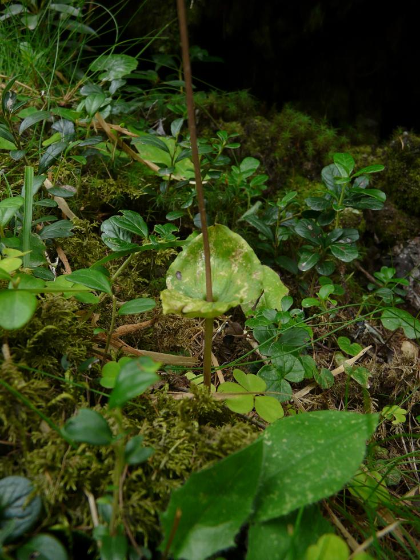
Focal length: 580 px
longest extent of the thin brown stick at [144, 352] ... 2.3 inches
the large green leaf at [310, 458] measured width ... 1.6 inches
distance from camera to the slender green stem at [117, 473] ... 9.0 inches
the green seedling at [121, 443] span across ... 1.4 inches
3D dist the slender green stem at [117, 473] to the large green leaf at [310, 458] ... 3.3 inches
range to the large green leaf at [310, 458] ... 10.0 inches
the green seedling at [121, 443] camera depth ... 9.1 inches
